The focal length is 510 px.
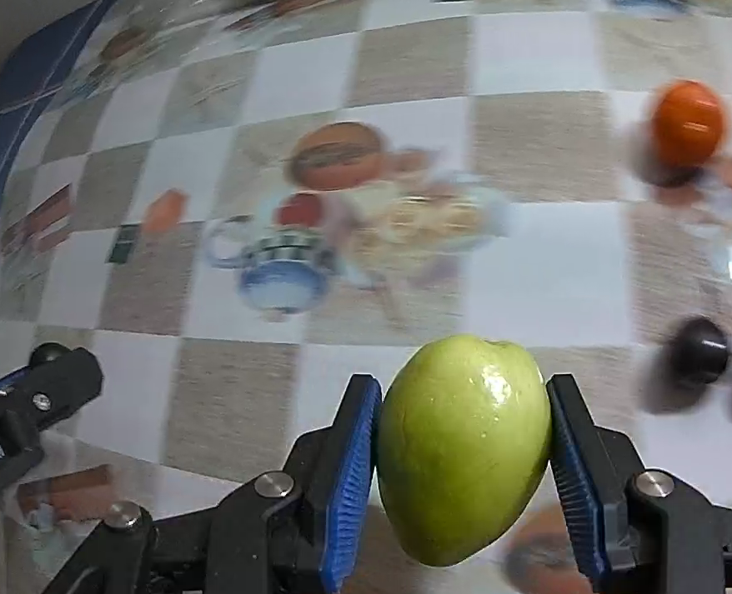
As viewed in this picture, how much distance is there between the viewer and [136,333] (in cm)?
24.8

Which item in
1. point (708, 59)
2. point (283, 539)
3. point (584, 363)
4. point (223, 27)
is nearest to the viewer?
point (283, 539)

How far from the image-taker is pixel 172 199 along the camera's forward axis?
27.4cm

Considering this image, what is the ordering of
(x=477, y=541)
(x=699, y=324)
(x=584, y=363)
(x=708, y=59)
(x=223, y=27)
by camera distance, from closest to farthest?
(x=477, y=541)
(x=699, y=324)
(x=584, y=363)
(x=708, y=59)
(x=223, y=27)

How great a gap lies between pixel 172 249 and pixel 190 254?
14 mm

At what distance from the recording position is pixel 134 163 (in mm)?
299

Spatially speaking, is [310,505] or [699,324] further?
[699,324]

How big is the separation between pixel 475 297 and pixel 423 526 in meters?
0.114

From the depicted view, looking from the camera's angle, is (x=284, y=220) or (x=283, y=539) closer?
(x=283, y=539)

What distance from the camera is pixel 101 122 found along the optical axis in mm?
332

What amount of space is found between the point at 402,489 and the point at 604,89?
205 millimetres

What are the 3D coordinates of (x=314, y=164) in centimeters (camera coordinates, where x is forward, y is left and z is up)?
(24.7, 2.7, 6.5)

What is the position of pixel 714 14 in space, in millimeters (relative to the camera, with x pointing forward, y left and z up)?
(204, -189, 158)

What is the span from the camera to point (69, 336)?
26.7 centimetres

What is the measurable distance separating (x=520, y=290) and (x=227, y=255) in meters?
0.140

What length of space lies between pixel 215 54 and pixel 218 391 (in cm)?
23.0

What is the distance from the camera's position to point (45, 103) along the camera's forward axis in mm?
402

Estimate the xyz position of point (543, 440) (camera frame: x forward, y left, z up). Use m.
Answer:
(0.099, -0.036, -0.031)

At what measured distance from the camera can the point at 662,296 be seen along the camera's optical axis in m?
0.170

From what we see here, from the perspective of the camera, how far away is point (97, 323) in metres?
0.261

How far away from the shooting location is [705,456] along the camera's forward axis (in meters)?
0.145

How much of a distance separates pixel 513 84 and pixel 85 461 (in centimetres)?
29.2

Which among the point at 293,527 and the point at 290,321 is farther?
the point at 290,321
